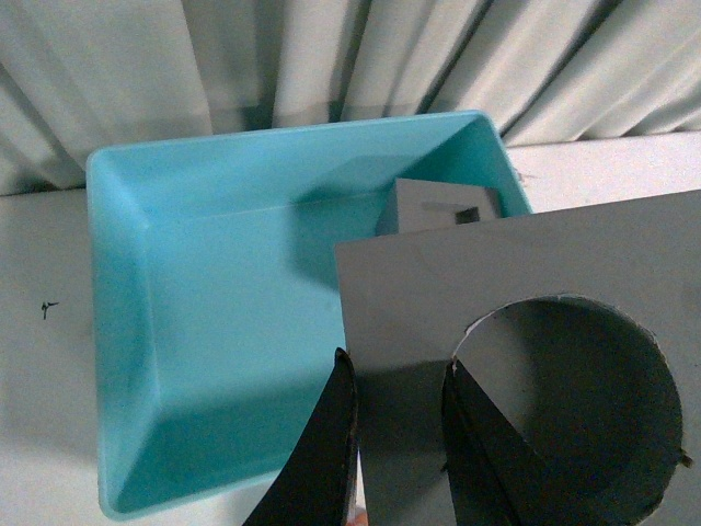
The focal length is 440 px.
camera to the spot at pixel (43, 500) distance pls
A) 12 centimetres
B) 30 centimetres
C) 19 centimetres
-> B
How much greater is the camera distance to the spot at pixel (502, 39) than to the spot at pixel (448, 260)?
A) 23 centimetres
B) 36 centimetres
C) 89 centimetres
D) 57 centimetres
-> A
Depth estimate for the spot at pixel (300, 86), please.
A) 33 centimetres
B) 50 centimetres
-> A
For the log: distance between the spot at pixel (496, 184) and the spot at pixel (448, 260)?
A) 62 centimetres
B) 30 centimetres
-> B
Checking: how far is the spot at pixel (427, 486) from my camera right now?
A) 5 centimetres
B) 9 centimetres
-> B
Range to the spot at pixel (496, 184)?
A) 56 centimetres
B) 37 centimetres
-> B
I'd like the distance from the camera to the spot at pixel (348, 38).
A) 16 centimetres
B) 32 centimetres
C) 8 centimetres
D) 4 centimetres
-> B
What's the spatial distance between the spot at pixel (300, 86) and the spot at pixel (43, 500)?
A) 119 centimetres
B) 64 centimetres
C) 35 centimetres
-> C
